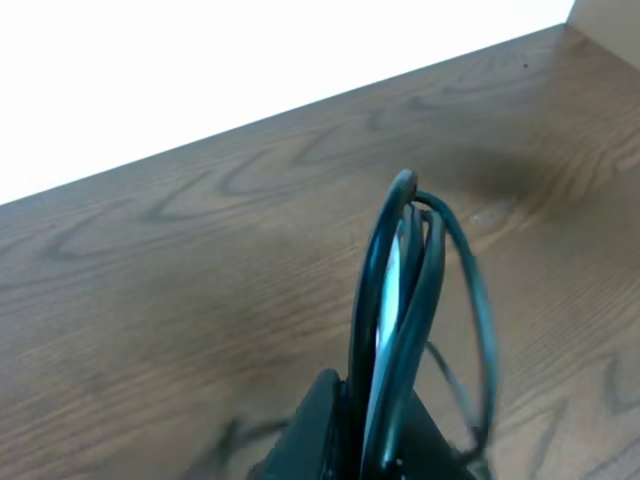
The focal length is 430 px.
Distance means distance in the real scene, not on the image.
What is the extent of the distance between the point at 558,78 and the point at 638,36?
18.6cm

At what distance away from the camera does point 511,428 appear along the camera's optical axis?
0.400m

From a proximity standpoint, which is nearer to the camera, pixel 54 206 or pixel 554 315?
pixel 554 315

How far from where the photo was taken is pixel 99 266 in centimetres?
50.8

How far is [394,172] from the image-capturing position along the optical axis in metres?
0.597

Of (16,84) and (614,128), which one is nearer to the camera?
(16,84)

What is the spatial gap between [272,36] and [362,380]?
574 millimetres

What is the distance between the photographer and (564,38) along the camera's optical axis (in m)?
0.828

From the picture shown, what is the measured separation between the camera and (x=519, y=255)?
0.517 m

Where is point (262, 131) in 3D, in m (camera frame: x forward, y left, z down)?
(0.642, 0.083, -0.158)

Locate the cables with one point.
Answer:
(390, 286)

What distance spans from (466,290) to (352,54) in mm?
399

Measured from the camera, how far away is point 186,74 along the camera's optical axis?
0.552 meters

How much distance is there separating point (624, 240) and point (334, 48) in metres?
0.483

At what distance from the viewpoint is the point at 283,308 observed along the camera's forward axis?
47.6cm

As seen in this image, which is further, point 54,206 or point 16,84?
point 54,206

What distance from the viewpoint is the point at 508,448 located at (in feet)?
1.277

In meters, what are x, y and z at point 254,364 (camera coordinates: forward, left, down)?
(0.440, 0.065, 0.124)
